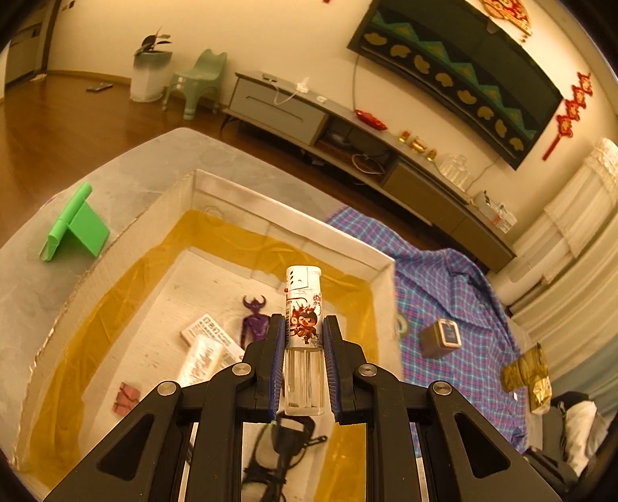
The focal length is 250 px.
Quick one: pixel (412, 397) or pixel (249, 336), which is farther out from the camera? Pixel (249, 336)
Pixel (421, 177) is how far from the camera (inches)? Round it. Roughly 51 inches
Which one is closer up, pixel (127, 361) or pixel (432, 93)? Pixel (127, 361)
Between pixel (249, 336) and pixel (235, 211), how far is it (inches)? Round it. Roughly 5 inches
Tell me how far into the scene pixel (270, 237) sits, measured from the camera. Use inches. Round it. Roughly 10 inches
